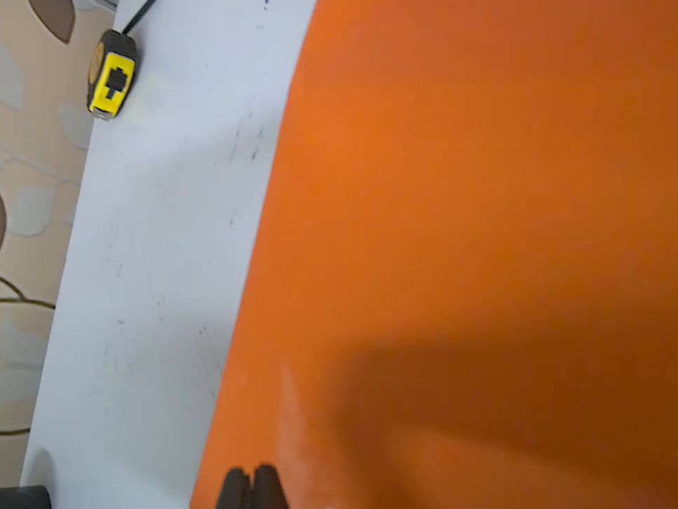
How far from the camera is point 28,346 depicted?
518 millimetres

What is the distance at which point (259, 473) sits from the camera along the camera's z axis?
0.287 ft

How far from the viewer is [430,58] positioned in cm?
12.7

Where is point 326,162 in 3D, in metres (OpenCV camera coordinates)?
(-0.004, -0.025, 0.137)

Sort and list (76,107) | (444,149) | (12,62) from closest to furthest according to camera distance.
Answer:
(444,149) < (12,62) < (76,107)

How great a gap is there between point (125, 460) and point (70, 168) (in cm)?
39.8

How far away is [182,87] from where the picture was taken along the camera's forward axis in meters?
0.378

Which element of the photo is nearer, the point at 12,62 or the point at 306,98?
the point at 306,98

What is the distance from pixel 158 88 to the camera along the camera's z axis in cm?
40.9

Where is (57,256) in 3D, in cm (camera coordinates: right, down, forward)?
(-36.1, 0.3, 54.5)

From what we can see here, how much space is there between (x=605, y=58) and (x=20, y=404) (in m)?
0.630

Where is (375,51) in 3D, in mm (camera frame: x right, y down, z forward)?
(10, -55, 136)

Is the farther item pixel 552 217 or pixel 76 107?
pixel 76 107

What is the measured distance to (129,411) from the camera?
0.330 m

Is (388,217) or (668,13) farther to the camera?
(388,217)

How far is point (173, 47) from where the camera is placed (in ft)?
1.329

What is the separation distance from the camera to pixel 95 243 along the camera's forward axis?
43.2 centimetres

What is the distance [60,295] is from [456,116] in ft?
1.603

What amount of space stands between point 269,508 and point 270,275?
0.228ft

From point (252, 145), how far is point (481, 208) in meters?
0.211

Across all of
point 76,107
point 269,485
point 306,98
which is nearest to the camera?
point 269,485

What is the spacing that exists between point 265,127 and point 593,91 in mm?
214

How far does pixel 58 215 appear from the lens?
547 mm
